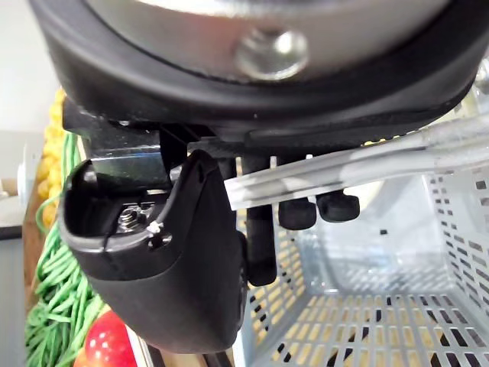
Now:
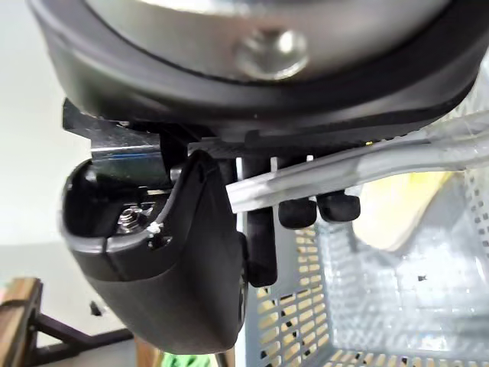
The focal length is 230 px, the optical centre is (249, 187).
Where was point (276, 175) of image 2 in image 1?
moved
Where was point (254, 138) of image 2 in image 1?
on the gripper
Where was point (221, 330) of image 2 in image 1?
on the gripper
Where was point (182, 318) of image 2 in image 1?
on the gripper
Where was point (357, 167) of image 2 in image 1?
moved
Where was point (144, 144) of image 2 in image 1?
moved
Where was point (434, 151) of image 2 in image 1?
moved
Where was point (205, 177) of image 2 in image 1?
on the gripper
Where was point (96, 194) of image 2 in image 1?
on the gripper
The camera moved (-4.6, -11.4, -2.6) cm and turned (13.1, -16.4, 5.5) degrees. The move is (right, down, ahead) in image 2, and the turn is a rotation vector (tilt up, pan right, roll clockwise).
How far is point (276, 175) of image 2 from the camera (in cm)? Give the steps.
Match in image 1: it moved, so can't triangulate
Depth by eye ≈ 10.1 cm
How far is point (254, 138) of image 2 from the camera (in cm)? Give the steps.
Match in image 1: it moves with the camera, so can't triangulate
Depth by eye ≈ 6.7 cm
